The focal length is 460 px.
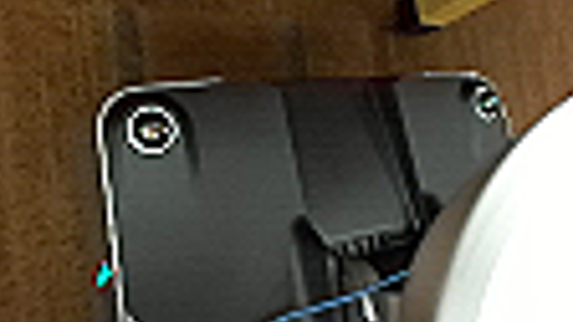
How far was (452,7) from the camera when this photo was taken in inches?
36.74

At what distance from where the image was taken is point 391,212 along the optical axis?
2.121ft

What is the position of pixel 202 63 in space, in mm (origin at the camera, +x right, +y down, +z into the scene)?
(-155, -181, 864)

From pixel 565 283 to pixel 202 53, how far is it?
0.809 meters

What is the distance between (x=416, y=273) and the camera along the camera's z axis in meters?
0.124

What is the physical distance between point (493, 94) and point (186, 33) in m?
0.558

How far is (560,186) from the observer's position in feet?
0.396

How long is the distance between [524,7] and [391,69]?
54.2cm

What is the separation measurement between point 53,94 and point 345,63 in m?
0.561

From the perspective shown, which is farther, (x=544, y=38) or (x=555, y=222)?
(x=544, y=38)

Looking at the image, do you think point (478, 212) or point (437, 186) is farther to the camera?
point (437, 186)

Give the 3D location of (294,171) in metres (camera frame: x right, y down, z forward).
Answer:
(0.011, 0.013, 0.604)

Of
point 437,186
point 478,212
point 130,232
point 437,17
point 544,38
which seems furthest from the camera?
point 544,38

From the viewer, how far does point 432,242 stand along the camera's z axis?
0.123 m

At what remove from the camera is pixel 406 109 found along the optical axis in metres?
0.697

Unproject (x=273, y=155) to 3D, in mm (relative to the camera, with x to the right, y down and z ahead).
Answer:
(-16, -7, 593)

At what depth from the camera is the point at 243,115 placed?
0.588 m

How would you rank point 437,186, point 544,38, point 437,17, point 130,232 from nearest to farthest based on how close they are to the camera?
point 130,232
point 437,186
point 437,17
point 544,38

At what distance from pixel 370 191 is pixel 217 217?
221 mm

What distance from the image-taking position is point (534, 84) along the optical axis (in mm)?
1256

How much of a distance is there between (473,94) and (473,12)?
0.543m

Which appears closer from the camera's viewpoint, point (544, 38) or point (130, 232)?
point (130, 232)

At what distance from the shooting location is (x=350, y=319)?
0.530m
